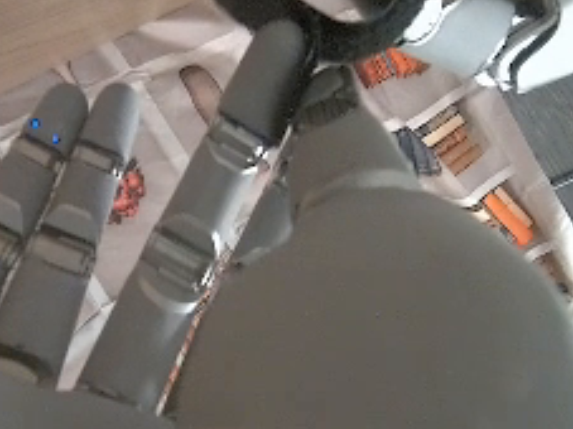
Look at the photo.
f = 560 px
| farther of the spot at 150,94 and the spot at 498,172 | The spot at 498,172. |
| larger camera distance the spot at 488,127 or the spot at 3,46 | The spot at 488,127. |
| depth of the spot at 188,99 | 701 millimeters. |
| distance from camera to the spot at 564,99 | 1949 millimeters. |
